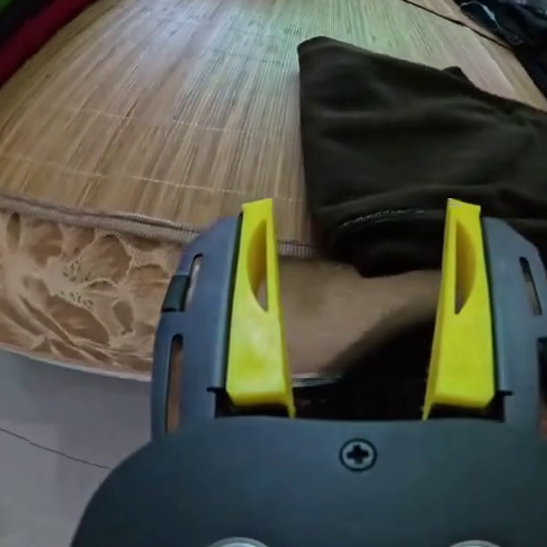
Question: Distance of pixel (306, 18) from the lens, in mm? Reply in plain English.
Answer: Looking through the camera, pixel (306, 18) is about 480 millimeters away.

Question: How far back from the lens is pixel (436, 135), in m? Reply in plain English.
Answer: From the viewpoint of this photo, pixel (436, 135) is 0.315 meters away.

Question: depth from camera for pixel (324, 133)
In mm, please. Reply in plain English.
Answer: The estimated depth of pixel (324, 133) from the camera is 293 millimeters.

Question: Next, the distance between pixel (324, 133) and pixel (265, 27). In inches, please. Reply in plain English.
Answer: Taking depth into account, pixel (324, 133) and pixel (265, 27) are 12.5 inches apart.

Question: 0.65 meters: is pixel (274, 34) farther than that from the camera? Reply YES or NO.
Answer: NO

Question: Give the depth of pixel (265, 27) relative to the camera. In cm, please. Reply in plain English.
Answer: Pixel (265, 27) appears at a camera distance of 43.9 centimeters.

